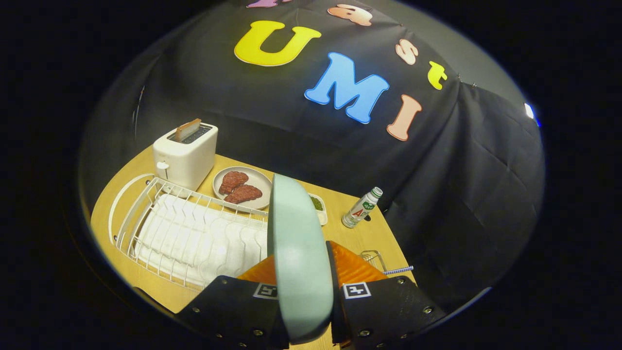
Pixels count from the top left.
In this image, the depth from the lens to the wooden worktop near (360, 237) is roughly 21.9 inches.
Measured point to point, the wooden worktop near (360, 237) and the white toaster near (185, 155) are 24.9 inches apart.
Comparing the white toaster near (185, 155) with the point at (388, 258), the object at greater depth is the point at (388, 258).
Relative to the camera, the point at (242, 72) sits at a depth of 17.5 inches.
